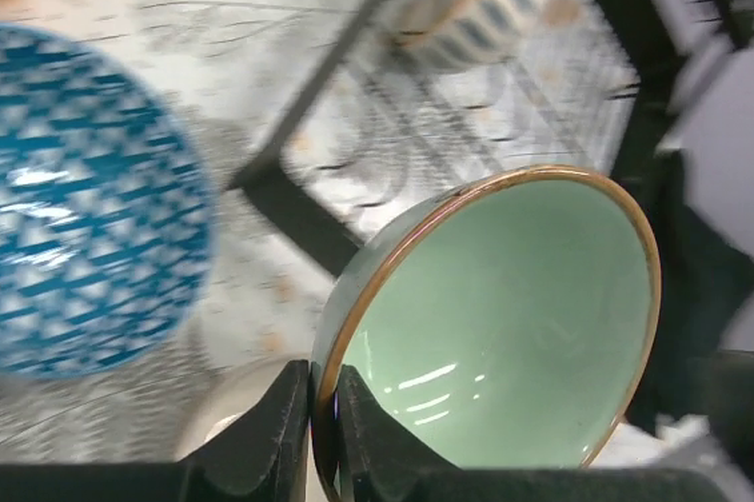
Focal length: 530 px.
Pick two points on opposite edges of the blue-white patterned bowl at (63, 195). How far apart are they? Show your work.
True span ≈ 11.6 cm
Opposite edges: (62, 38), (62, 377)
Apparent span = 377 - 38 = 339 px
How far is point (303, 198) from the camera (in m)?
0.24
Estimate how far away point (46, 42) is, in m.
0.18
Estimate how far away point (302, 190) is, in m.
0.24
